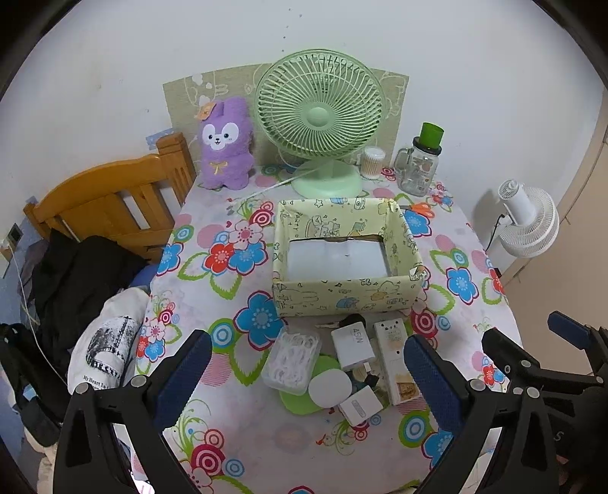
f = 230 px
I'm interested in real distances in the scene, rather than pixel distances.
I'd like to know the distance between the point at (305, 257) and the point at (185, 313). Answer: around 8.8 inches
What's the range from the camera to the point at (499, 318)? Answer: around 12.9 inches
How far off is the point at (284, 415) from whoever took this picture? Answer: around 10.2 inches
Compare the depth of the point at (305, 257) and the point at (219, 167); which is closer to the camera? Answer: the point at (305, 257)
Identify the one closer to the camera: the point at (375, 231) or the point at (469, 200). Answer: the point at (375, 231)
